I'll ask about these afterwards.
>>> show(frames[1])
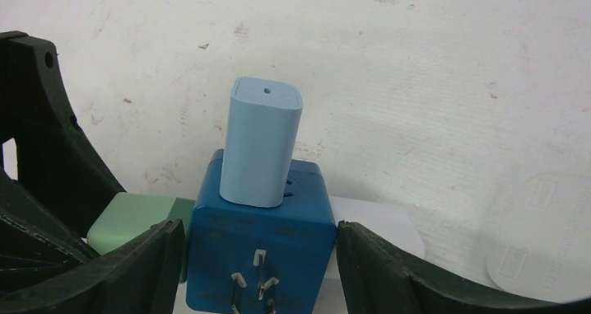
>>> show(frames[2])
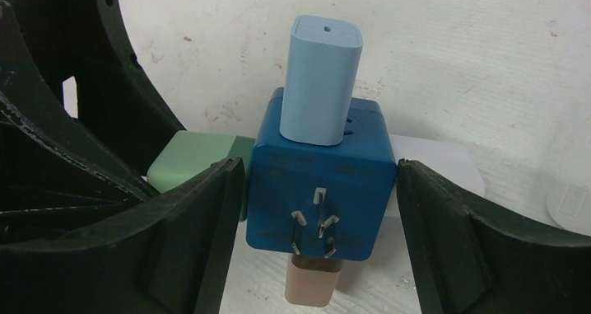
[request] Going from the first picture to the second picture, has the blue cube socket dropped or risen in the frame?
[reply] risen
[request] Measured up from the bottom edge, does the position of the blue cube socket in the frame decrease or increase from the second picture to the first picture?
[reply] decrease
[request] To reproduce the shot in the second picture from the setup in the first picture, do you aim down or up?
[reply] down
